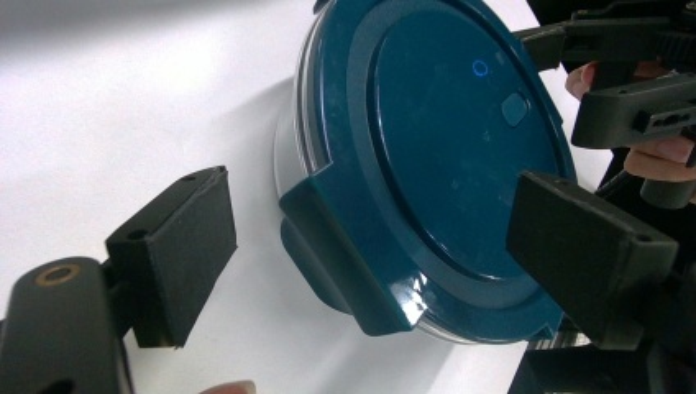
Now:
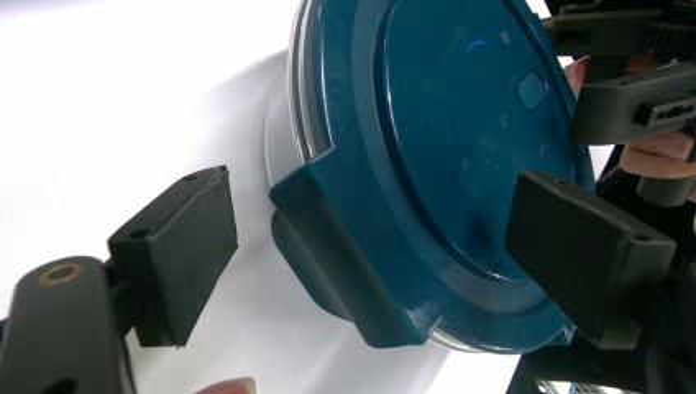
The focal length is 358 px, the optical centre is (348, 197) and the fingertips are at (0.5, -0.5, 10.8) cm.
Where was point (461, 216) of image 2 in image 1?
[447, 223]
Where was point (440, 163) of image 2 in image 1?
[427, 177]
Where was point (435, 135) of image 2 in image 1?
[423, 153]
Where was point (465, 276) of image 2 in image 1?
[451, 274]
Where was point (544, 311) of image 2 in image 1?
[529, 307]
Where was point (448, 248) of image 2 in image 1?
[436, 250]
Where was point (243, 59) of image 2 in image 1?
[254, 87]
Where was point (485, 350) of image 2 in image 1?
[472, 340]
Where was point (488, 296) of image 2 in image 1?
[473, 292]
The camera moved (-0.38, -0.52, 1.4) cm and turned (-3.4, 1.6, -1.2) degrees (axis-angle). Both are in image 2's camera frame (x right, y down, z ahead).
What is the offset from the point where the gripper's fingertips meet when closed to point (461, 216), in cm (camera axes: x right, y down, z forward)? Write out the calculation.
In image 1: (447, 223)
Lens distortion: small
Corrected for the turn = (447, 223) rotated by (3.4, -1.6, 1.2) degrees = (436, 204)
Parallax in x = 436 − 461 = -25 px
Pixels from centre = 436 − 348 = 88 px
Depth = (focal length × move right − pixels from centre × move ahead) ÷ parallax = (358 × (-0.38) − 88 × 1.4) ÷ (-25) = (-136.04 − 123.2) ÷ (-25) = -259.24 ÷ (-25) = 10.4 cm
Right of the camera = (x − centre x) × depth ÷ focal length = (461 − 348) × 10.4 ÷ 358 = 3.3 cm
Down from the camera = (y − centre y) × depth ÷ focal length = (216 − 197) × 10.4 ÷ 358 = 0.6 cm
From the fingertips = (right, down, depth) − fingertips = (3.3, 0.6, 10.4) − (0.5, -0.5, 10.8) = (2.8, 1.1, -0.4) cm
Between the fingers? maybe
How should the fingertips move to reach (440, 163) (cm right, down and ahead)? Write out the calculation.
In image 1: (427, 177)
Lens distortion: small
Corrected for the turn = (427, 177) rotated by (3.4, -1.6, 1.2) degrees = (418, 157)
Parallax in x = 418 − 440 = -22 px
Pixels from centre = 418 − 348 = 70 px
Depth = (focal length × move right − pixels from centre × move ahead) ÷ parallax = (358 × (-0.38) − 70 × 1.4) ÷ (-22) = (-136.04 − 98) ÷ (-22) = -234.04 ÷ (-22) = 10.6 cm
Right of the camera = (x − centre x) × depth ÷ focal length = (440 − 348) × 10.6 ÷ 358 = 2.7 cm
Down from the camera = (y − centre y) × depth ÷ focal length = (163 − 197) × 10.6 ÷ 358 = -1.0 cm
From the fingertips = (right, down, depth) − fingertips = (2.7, -1.0, 10.6) − (0.5, -0.5, 10.8) = (2.2, -0.5, -0.2) cm
Between the fingers? maybe
